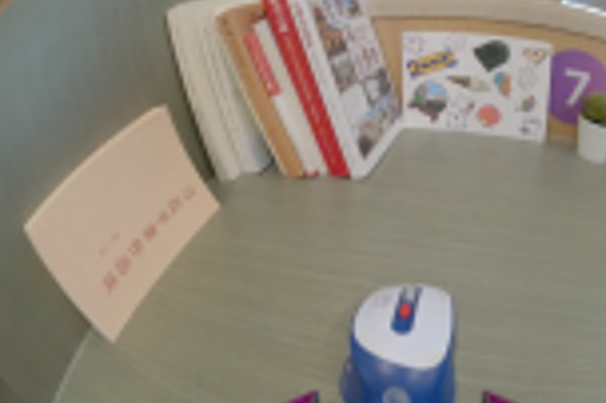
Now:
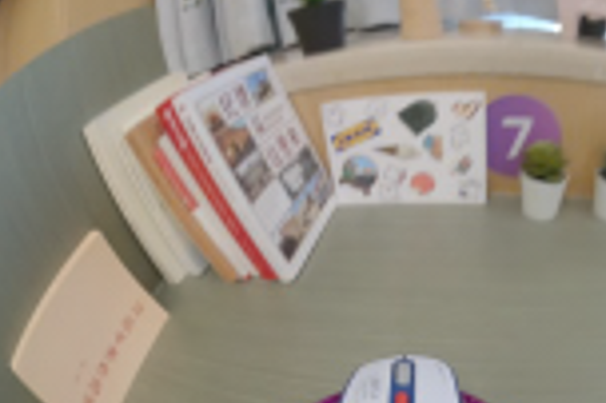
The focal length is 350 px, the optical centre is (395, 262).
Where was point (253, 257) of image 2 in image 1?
[327, 148]
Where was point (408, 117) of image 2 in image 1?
[482, 54]
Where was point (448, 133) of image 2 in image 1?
[517, 73]
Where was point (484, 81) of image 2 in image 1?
[552, 35]
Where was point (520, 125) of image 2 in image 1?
[580, 77]
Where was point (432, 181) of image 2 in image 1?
[498, 114]
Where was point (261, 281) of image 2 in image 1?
[327, 178]
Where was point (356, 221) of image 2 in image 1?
[423, 141]
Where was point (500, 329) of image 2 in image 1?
[569, 233]
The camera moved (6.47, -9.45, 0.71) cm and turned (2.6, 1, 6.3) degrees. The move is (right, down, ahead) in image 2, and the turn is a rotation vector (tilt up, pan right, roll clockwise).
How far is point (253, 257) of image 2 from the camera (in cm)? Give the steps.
Same point in image 1: (327, 148)
Lens distortion: too large to triangulate
Estimated depth ≈ 37.3 cm
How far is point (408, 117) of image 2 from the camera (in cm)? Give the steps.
Same point in image 1: (482, 54)
Lens distortion: too large to triangulate
Estimated depth ≈ 40.9 cm
